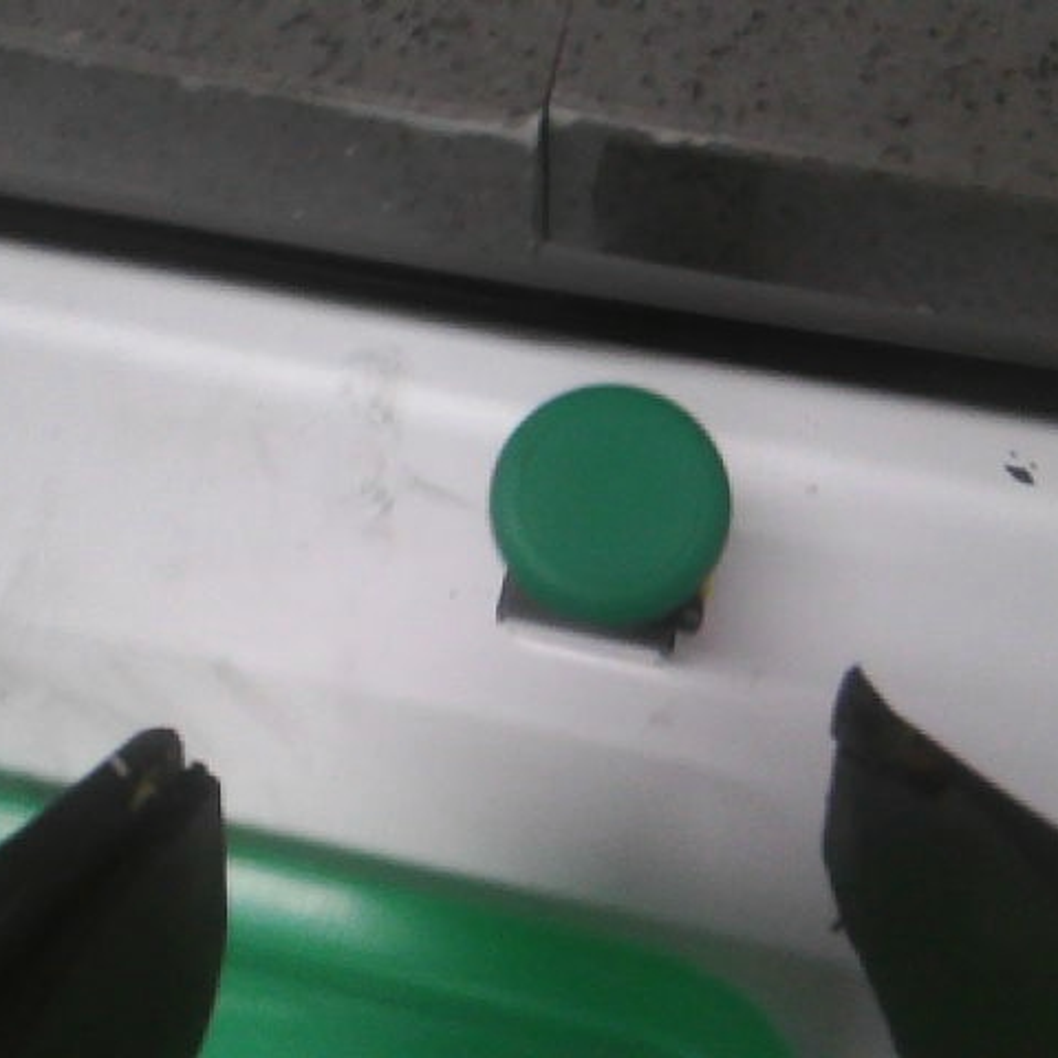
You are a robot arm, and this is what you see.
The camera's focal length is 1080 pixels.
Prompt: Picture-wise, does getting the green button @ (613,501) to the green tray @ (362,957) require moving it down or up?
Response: down

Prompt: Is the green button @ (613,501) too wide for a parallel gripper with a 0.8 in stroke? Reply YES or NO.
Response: YES

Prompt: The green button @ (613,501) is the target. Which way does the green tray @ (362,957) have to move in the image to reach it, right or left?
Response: right

